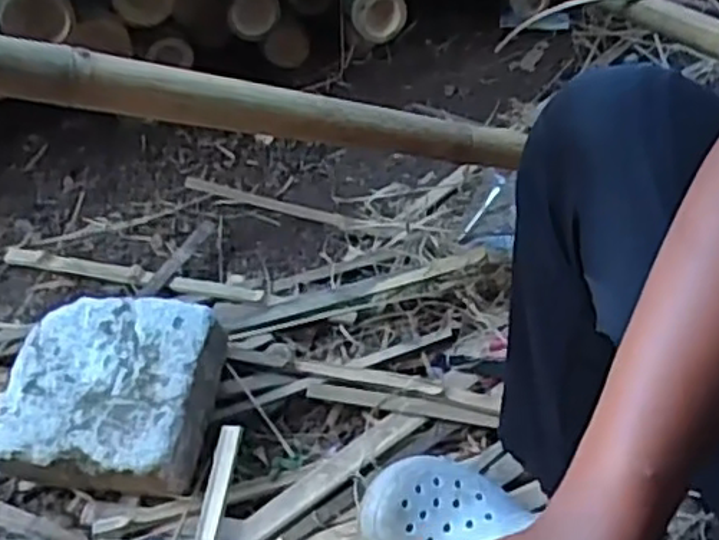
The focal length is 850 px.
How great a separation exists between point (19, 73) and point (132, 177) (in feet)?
1.98

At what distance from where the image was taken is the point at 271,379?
3.246 feet

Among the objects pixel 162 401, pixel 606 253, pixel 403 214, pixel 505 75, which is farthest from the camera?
pixel 505 75

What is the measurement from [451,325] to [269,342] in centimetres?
22.2

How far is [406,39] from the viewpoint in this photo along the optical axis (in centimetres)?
139.4

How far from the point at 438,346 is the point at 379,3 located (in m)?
0.54

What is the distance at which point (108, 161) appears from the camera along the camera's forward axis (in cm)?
129.7

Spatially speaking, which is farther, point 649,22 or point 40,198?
point 40,198

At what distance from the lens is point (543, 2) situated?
1.35m

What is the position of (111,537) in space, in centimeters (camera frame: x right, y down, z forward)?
(-24.2, 26.3, 87.8)

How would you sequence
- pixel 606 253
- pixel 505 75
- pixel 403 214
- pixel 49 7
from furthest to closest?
pixel 505 75, pixel 403 214, pixel 49 7, pixel 606 253

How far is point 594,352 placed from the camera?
0.55 meters

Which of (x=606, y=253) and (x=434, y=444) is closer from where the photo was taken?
(x=606, y=253)

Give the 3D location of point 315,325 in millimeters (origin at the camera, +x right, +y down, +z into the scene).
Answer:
(-52, 66, 1045)

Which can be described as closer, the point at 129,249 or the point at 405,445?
the point at 405,445

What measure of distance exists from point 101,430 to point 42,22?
1.717ft

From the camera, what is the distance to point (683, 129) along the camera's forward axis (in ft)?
1.68

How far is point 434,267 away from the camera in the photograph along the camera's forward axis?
1.03m

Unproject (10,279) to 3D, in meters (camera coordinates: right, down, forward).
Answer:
(-0.462, 0.011, 1.188)

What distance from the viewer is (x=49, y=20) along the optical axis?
3.539 ft

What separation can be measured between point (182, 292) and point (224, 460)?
0.28 m

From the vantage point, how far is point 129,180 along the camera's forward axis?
1.27 m
